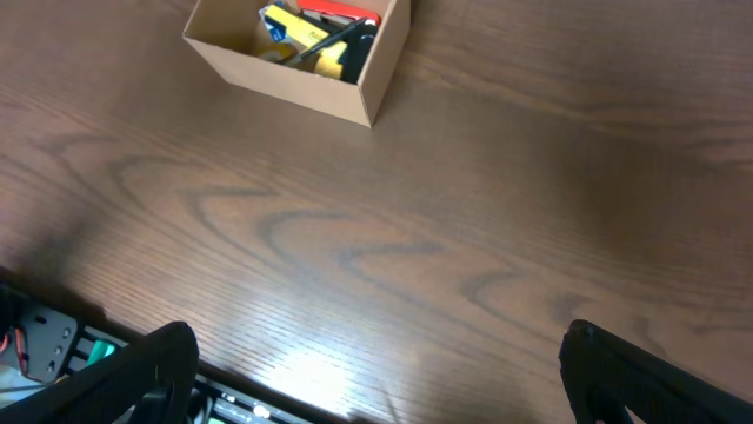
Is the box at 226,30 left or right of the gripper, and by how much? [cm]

left by 16.8 cm

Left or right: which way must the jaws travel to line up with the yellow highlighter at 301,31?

left

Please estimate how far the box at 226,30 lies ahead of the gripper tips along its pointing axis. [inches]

about 15.8 in

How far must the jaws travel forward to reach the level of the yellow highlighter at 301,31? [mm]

about 409 mm

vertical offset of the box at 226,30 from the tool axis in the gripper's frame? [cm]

up by 7.9 cm

